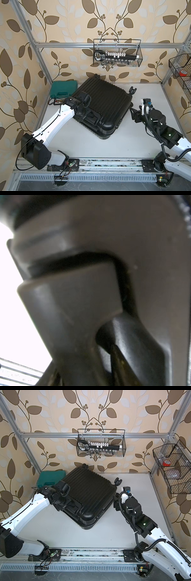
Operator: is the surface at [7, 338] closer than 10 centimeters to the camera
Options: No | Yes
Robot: No
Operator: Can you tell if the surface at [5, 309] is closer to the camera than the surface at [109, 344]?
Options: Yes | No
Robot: No
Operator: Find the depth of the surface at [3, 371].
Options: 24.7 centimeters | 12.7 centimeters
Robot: 24.7 centimeters
